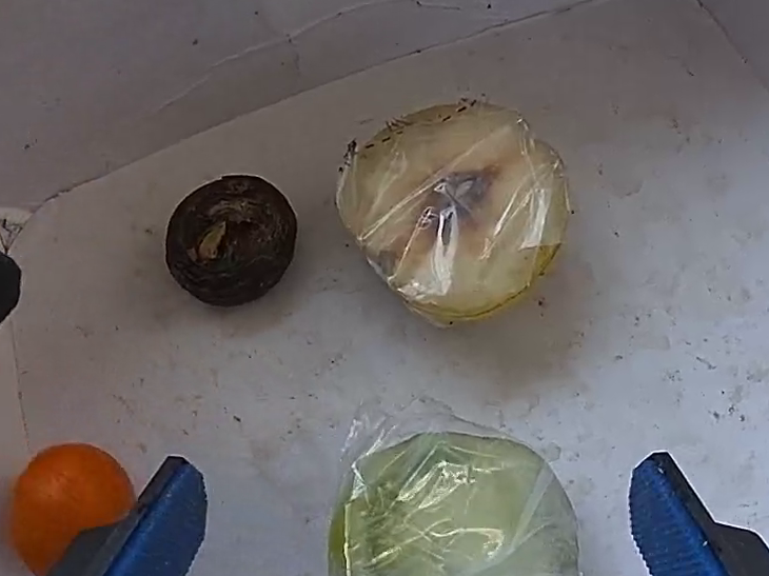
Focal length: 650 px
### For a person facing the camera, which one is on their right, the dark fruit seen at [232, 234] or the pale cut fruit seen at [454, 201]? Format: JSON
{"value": "the dark fruit"}

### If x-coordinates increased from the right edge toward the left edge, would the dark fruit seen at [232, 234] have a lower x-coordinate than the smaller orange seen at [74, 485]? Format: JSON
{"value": "yes"}

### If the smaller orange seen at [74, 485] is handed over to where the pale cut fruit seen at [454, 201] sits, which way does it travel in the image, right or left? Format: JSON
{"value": "right"}

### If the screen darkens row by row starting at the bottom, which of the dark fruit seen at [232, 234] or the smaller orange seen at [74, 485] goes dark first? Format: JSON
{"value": "the smaller orange"}

